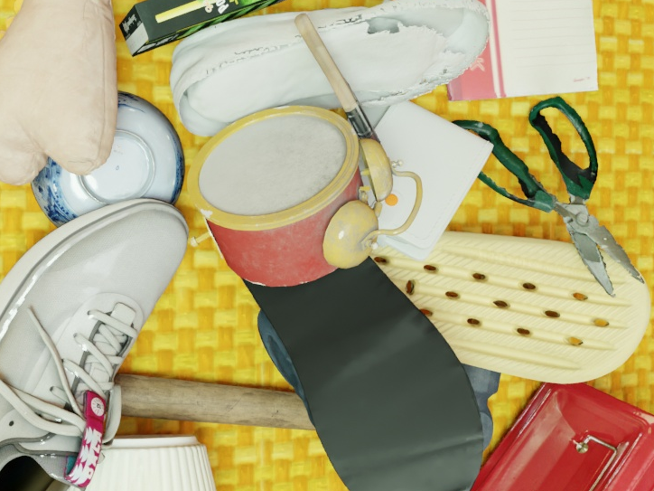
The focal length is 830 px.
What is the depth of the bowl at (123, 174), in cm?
58.8
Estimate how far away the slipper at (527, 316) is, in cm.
68.0
